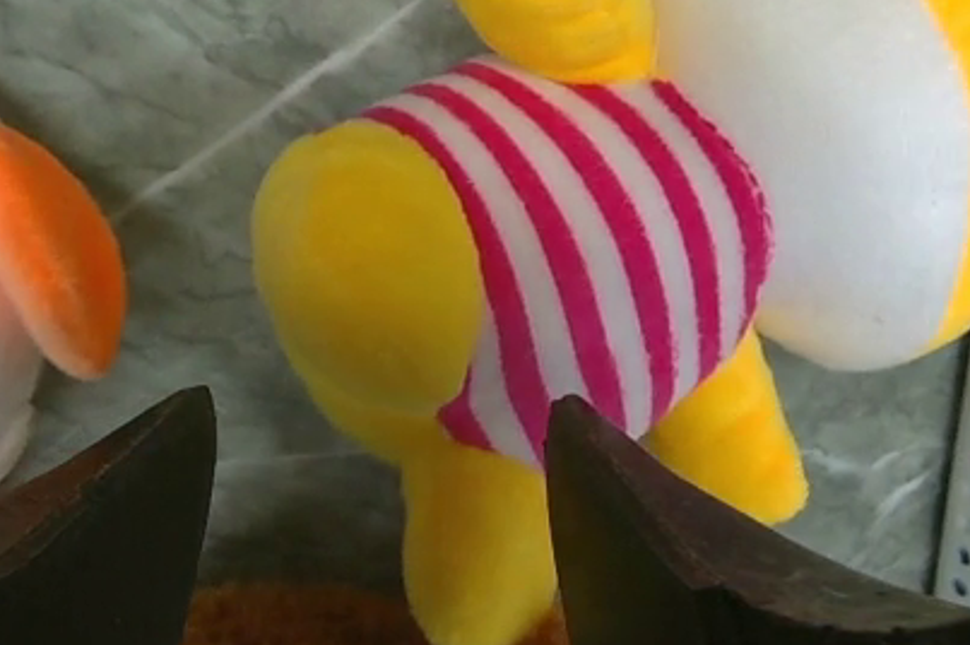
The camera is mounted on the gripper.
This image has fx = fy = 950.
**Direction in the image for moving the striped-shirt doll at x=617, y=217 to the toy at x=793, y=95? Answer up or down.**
up

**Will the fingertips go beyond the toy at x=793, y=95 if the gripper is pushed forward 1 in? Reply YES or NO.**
NO

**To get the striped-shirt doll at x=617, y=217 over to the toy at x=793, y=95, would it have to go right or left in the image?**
right

